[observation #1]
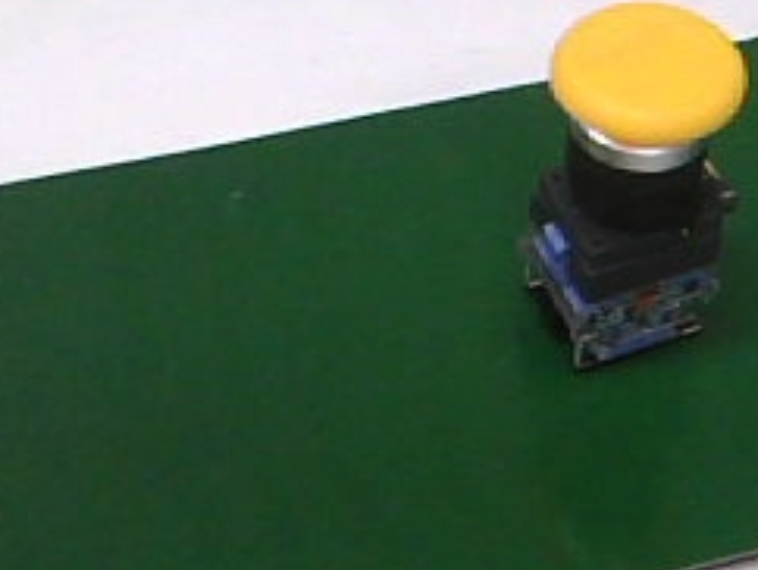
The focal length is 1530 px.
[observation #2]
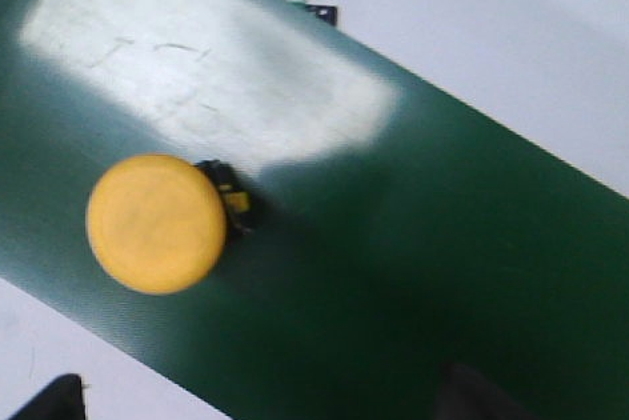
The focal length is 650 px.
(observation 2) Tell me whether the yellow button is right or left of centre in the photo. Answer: left
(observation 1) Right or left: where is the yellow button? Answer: right
